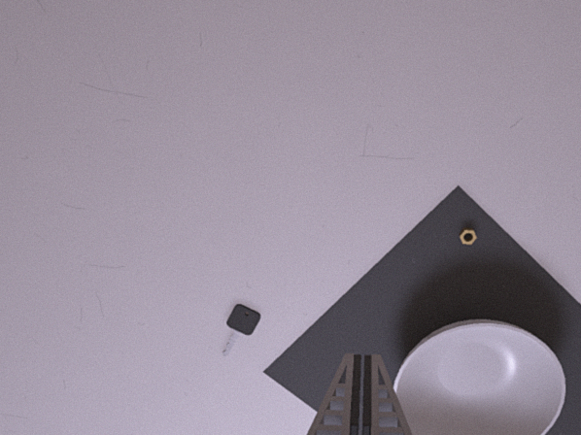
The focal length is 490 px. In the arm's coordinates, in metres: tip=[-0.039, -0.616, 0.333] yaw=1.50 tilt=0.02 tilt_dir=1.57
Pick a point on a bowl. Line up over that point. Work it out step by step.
Bowl: at (480, 390)
Spot straight below the gripper: (363, 168)
Gap right in the picture ≈ 0.121 m
Gap up in the picture ≈ -0.224 m
Picture right, in the arm's axes = (cos(yaw), sin(yaw)) = (cos(1.50), sin(1.50)) = (0.071, 0.997)
Picture up, in the arm's axes = (-sin(yaw), cos(yaw)) = (-0.997, 0.071)
Move = gap right · picture right + gap up · picture up = 0.121 · (0.071, 0.997) + (-0.224) · (-0.997, 0.071) = (0.232, 0.105) m
Target = tip + move = (-0.039, -0.616) + (0.232, 0.105) = (0.193, -0.511) m
Length of the move = √(0.232² + 0.105²) = 0.255 m
Lined up before the move (within 0.02 m)? 0.255 ≥ 0.02, so no
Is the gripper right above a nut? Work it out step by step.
Nut: at (468, 240)
Spot straight below the gripper: (363, 168)
Gap right in the picture ≈ 0.094 m
Gap up in the picture ≈ -0.062 m
Picture right, in the arm's axes = (cos(yaw), sin(yaw)) = (cos(1.50), sin(1.50)) = (0.071, 0.997)
Picture up, in the arm's axes = (-sin(yaw), cos(yaw)) = (-0.997, 0.071)
Move = gap right · picture right + gap up · picture up = 0.094 · (0.071, 0.997) + (-0.062) · (-0.997, 0.071) = (0.068, 0.089) m
Target = tip + move = (-0.039, -0.616) + (0.068, 0.089) = (0.029, -0.527) m
Length of the move = √(0.068² + 0.089²) = 0.112 m
Lined up (within 0.02 m)? 0.112 ≥ 0.02, so no
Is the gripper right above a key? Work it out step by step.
Key: at (241, 323)
Spot straight below the gripper: (363, 168)
Gap right in the picture ≈ -0.115 m
Gap up in the picture ≈ -0.153 m
Picture right, in the arm's axes = (cos(yaw), sin(yaw)) = (cos(1.50), sin(1.50)) = (0.071, 0.997)
Picture up, in the arm's axes = (-sin(yaw), cos(yaw)) = (-0.997, 0.071)
Move = gap right · picture right + gap up · picture up = -0.115 · (0.071, 0.997) + (-0.153) · (-0.997, 0.071) = (0.144, -0.126) m
Target = tip + move = (-0.039, -0.616) + (0.144, -0.126) = (0.105, -0.742) m
Length of the move = √(0.144² + (-0.126)²) = 0.191 m
Lined up (within 0.02 m)? 0.191 ≥ 0.02, so no
